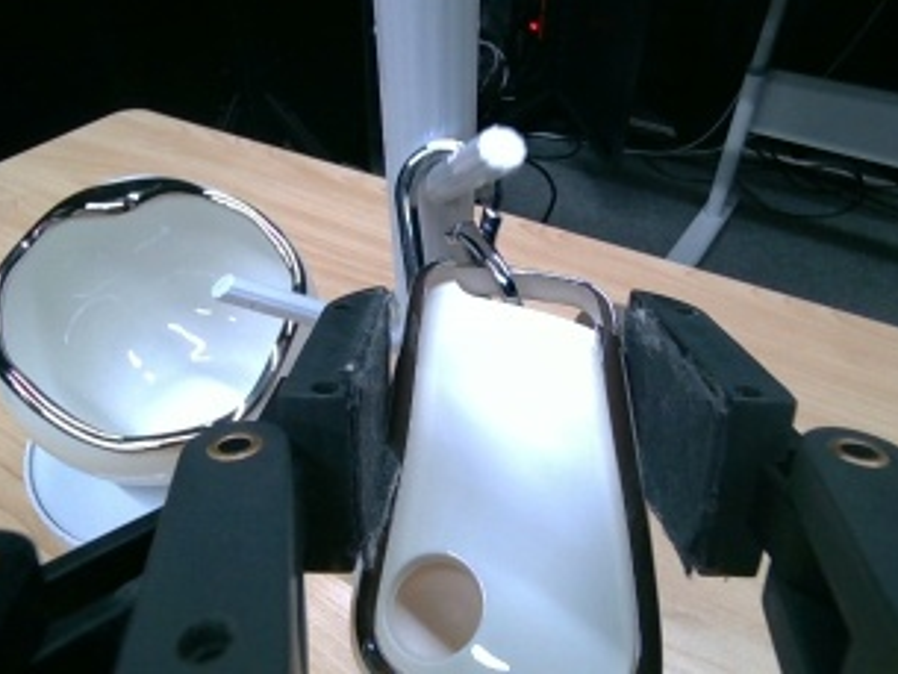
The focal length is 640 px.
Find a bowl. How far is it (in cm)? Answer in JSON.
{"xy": [142, 313], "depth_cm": 30.9}
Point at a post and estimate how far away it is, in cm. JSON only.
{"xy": [425, 57], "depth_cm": 12.2}
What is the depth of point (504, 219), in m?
0.480
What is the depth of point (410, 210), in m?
0.121
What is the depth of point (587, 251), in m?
0.448
